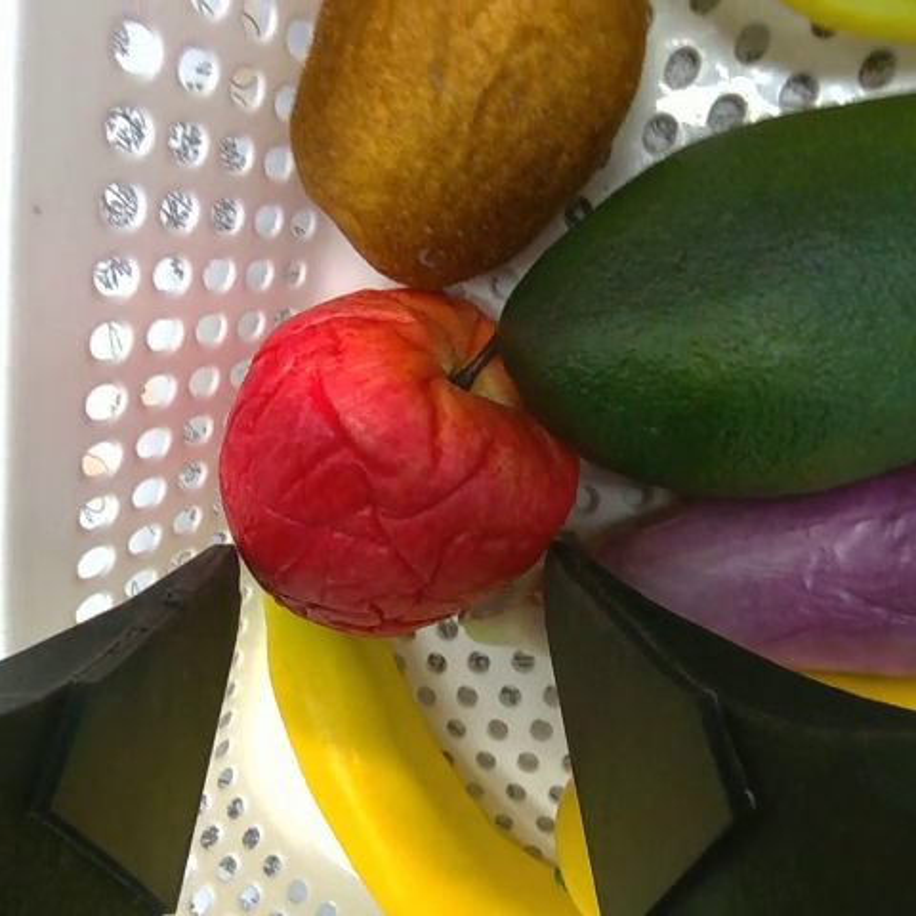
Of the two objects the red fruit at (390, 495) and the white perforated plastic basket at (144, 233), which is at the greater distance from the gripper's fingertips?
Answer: The white perforated plastic basket.
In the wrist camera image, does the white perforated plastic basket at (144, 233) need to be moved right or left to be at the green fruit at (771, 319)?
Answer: Right.
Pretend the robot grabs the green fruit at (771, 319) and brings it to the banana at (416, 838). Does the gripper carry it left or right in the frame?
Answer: Left.
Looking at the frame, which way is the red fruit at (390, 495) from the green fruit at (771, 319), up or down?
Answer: Down.
